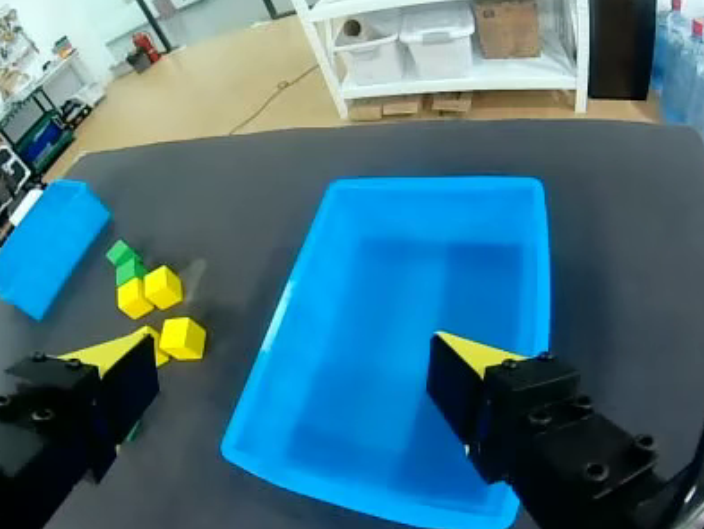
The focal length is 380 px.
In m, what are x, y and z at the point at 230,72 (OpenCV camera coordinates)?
(-0.904, -1.435, 2.486)

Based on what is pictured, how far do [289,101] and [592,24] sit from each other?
160.1 cm

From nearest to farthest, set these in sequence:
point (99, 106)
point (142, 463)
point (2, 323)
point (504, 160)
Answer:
point (142, 463), point (504, 160), point (2, 323), point (99, 106)

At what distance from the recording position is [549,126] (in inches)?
14.23

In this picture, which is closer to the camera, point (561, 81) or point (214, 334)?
point (214, 334)

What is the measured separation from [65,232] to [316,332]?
42.9 cm

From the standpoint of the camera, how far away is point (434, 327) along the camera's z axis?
286 mm

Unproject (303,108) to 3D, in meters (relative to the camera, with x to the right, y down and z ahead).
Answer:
(-0.245, -0.815, 1.857)

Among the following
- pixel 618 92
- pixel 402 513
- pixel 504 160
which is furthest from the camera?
pixel 618 92

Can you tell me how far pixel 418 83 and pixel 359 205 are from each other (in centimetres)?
133.4

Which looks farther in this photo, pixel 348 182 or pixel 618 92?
pixel 618 92

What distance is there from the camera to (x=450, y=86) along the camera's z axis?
138.1 centimetres

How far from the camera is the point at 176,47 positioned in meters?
3.463

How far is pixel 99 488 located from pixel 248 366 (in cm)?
21.8

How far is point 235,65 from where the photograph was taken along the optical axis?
100.06 inches

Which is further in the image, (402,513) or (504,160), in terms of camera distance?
(504,160)

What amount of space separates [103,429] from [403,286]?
0.268 meters

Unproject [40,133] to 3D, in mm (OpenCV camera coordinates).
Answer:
(-3360, -1302, 2890)

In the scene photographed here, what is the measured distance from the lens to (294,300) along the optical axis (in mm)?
257

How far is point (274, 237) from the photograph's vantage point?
396 mm

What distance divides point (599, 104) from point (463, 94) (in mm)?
617

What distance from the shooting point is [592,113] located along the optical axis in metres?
1.227

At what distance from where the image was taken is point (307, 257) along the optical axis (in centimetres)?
27.0
